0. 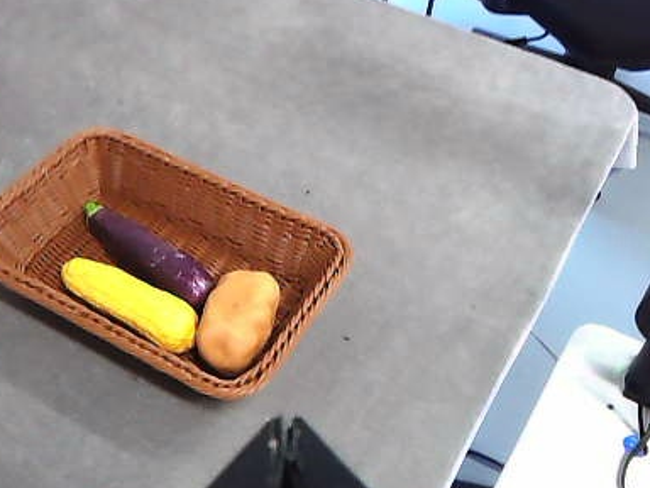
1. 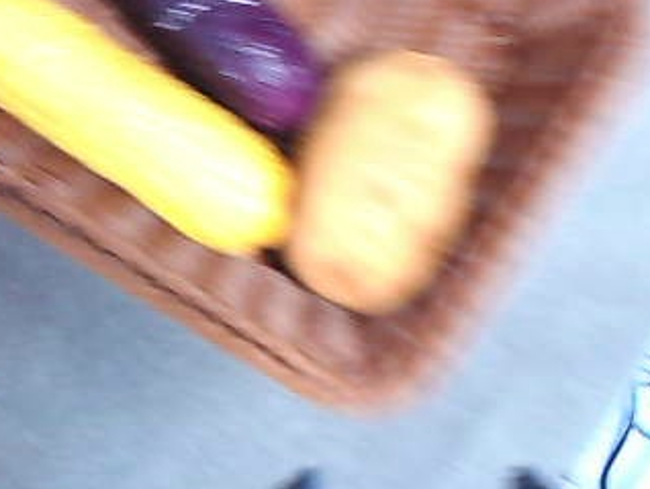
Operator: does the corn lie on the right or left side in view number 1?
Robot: Left
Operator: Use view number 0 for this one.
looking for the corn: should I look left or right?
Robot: Left
